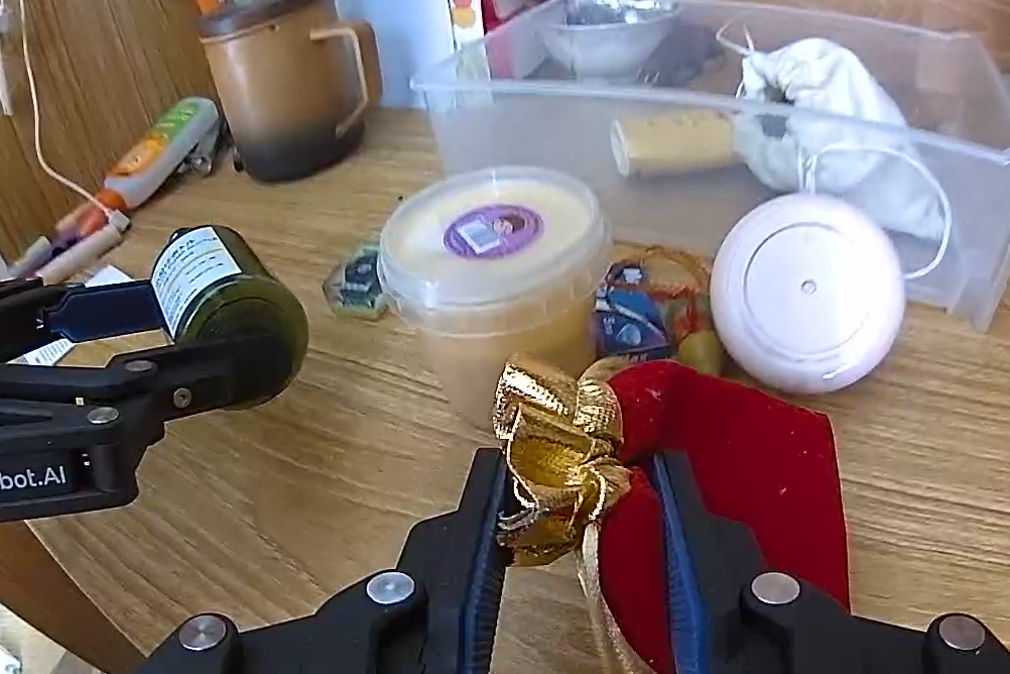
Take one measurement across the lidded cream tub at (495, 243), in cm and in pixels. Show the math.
Real span ≈ 6.1 cm
Edge pixels: (416, 331), (607, 221)
Span in pixels = sqrt((607 - 416)^2 + (331 - 221)^2) = 220 px
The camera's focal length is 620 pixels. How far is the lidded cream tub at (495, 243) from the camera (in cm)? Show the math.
Depth = focal length * real span / span in pixels = 620 * 6.1 / 220 = 17.2 cm
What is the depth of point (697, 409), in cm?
13.3
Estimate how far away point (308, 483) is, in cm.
18.9
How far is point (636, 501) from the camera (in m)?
0.101
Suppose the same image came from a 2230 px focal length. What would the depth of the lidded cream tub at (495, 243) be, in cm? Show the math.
Depth = focal length * real span / span in pixels = 2230 * 6.1 / 220 = 61.8 cm
